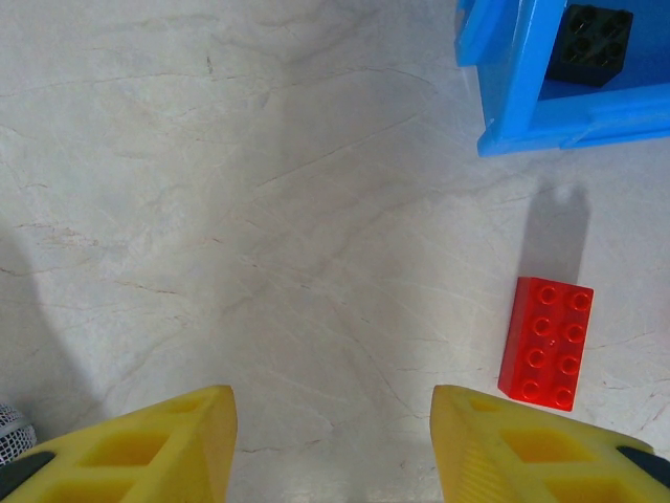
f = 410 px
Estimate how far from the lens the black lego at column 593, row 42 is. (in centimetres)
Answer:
21.1 centimetres
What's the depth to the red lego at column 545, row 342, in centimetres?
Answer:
20.6 centimetres
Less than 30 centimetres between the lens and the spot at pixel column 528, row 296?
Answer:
yes
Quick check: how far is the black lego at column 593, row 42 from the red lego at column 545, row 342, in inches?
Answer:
6.2 inches
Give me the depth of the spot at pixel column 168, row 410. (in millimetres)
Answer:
77 millimetres
